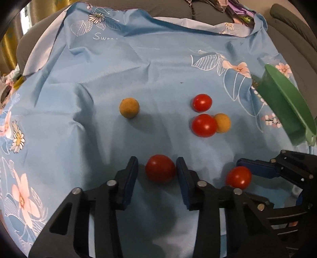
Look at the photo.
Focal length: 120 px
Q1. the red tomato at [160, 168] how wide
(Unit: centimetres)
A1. about 2.8 centimetres

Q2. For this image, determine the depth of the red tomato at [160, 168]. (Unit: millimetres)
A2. about 103 millimetres

